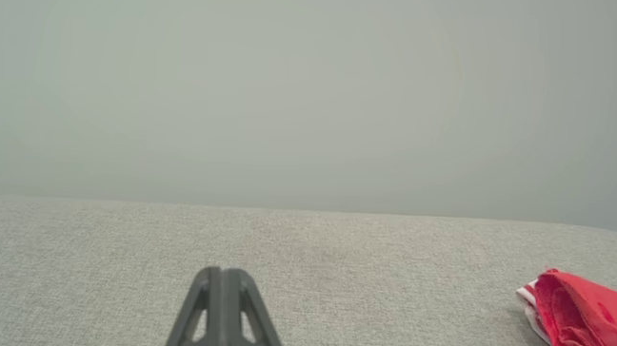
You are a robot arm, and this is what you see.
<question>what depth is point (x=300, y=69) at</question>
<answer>24.5 inches or so.</answer>
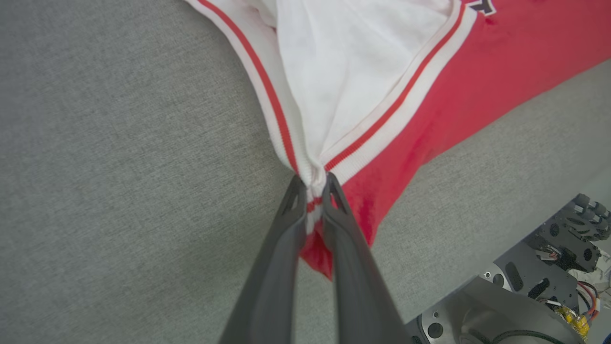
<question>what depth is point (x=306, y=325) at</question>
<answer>6.0 inches or so.</answer>
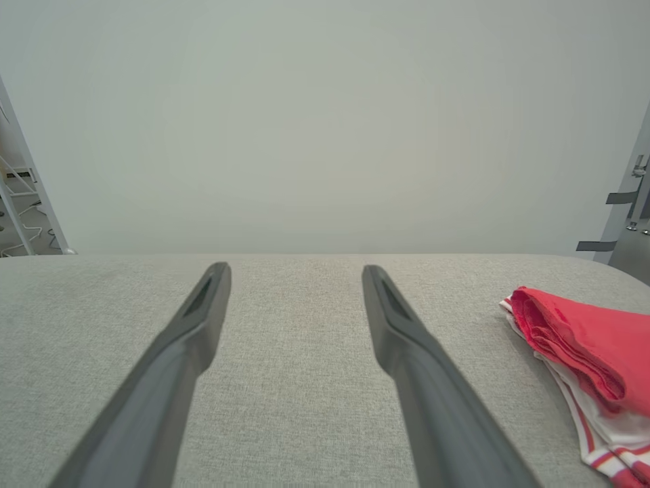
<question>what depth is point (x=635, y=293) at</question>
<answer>16.2 inches or so.</answer>
